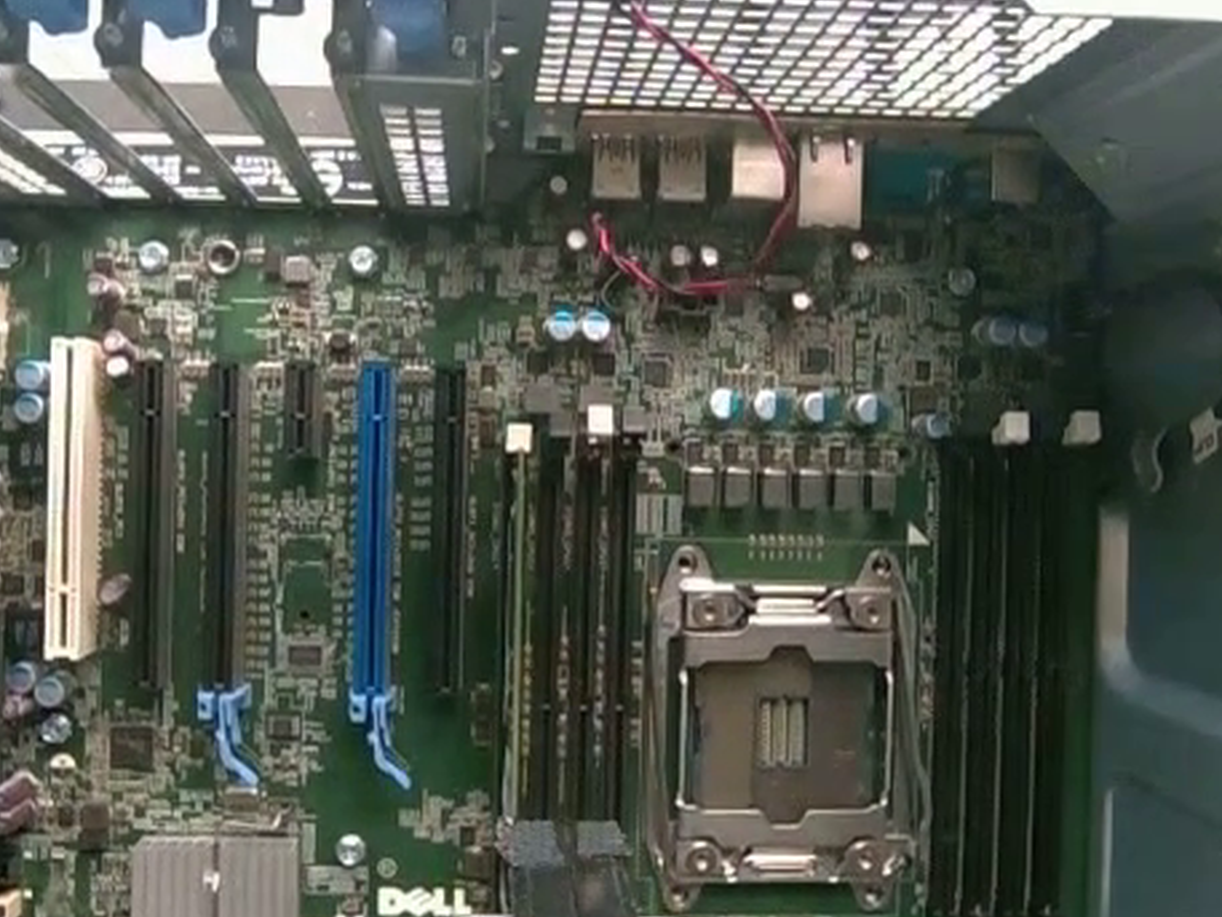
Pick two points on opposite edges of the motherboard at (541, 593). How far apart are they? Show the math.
Actual size ≈ 30.0 cm
Edge pixels: (4, 632), (1060, 557)
Apparent size = sqrt((1060 - 4)^2 + (632 - 557)^2) = 1059 px
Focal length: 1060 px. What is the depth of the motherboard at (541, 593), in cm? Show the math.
Distance from the camera = focal length * actual size / apparent size = 1060 * 30.0 / 1059 = 30.0 cm
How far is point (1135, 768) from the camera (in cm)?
28.6
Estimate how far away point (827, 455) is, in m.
0.30
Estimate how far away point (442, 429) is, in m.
0.29
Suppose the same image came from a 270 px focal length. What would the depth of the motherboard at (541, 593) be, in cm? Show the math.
Distance from the camera = focal length * actual size / apparent size = 270 * 30.0 / 1059 = 7.6 cm
